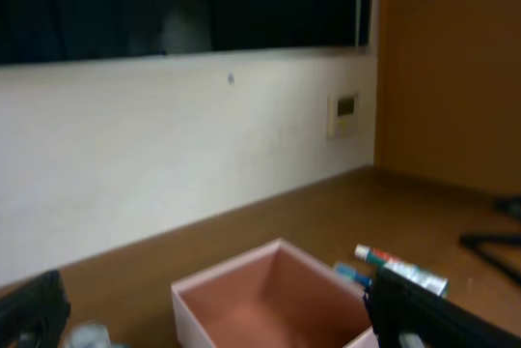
What direction, left or right, puts the gripper in line with the container at (271, 300)?
(A) right
(B) left

A

Along the line the hand is pointing, how far ahead of the fingertips does the container at (271, 300) lie?
(A) 28.6 inches
(B) 11.3 inches
(C) 18.0 inches

B

How much up or down, in tool terms, separates the jaws' aim from the container at (271, 300)?
(A) up: 12.8 inches
(B) down: 12.8 inches

B

